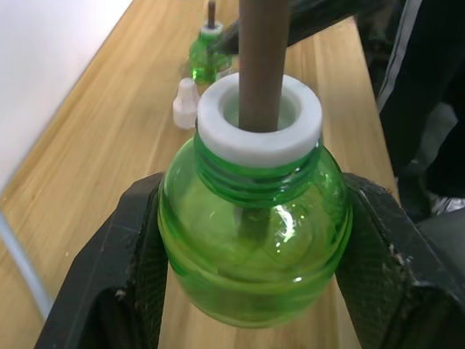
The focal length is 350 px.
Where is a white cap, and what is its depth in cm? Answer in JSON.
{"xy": [185, 103], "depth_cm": 27.2}
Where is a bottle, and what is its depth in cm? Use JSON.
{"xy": [255, 209], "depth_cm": 6.5}
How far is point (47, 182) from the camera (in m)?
0.241
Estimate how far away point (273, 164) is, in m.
0.060
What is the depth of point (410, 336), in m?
0.061
